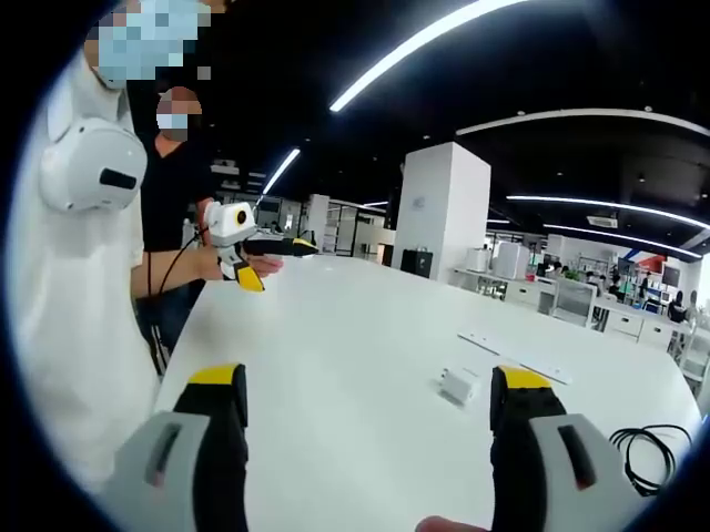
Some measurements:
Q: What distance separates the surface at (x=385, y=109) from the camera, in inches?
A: About 102.5 in.
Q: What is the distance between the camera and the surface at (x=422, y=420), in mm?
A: Estimated at 227 mm.
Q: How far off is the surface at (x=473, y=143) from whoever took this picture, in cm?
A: It's roughly 300.2 cm from the lens.
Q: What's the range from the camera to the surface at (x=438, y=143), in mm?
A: I'd estimate 3240 mm.
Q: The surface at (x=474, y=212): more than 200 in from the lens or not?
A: no
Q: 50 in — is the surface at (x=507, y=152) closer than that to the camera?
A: no
